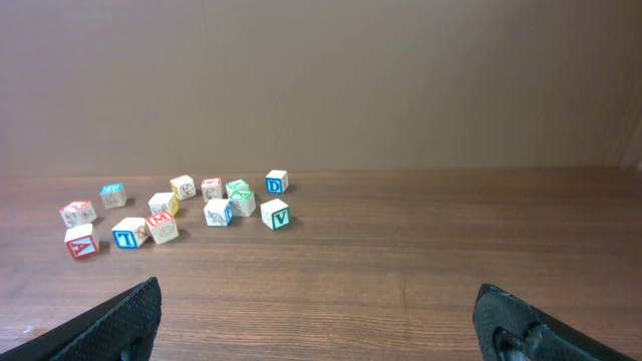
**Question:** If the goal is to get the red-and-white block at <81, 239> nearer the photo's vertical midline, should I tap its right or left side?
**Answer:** left

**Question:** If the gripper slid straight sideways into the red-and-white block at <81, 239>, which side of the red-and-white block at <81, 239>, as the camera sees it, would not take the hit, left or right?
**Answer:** left

